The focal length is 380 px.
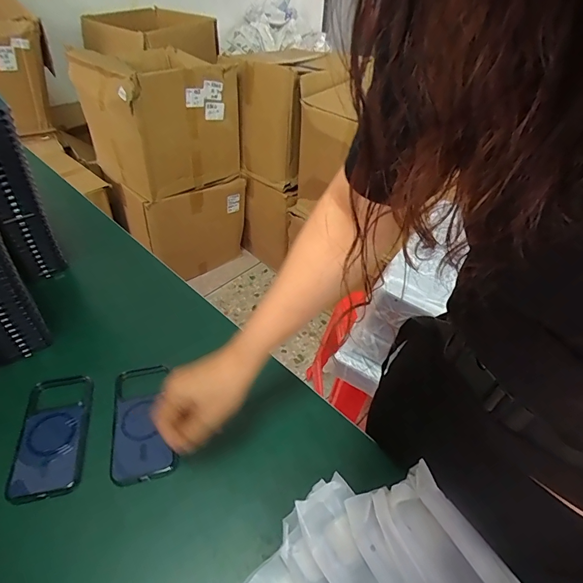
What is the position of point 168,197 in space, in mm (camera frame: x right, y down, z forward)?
(-478, -364, 1487)

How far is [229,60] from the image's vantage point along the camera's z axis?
4.737 ft

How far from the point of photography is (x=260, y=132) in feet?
5.25

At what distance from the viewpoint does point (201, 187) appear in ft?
5.24

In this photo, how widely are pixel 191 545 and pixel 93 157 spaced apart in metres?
1.75

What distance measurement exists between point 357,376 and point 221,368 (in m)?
0.52

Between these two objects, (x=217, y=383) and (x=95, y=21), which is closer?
(x=217, y=383)

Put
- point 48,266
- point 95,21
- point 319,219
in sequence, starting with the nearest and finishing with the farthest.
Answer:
point 319,219 < point 48,266 < point 95,21

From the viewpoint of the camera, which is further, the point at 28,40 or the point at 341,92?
the point at 28,40

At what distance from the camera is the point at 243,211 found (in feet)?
5.74

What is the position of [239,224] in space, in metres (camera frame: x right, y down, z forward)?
(-0.243, -0.312, 1.787)

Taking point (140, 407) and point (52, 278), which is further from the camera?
point (52, 278)

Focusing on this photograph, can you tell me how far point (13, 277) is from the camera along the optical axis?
487 millimetres

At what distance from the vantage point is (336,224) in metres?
0.39

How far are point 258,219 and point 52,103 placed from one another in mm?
1296

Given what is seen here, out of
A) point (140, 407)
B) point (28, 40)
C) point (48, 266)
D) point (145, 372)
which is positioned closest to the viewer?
point (140, 407)

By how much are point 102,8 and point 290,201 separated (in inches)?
61.46

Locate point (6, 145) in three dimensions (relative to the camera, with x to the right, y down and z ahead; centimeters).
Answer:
(-39.3, -20.2, 52.9)

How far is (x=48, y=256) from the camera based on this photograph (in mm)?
667

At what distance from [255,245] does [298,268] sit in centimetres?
147.3

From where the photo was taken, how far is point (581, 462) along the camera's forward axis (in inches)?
9.95

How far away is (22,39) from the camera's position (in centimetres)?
144.2

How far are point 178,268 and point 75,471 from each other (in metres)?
1.32
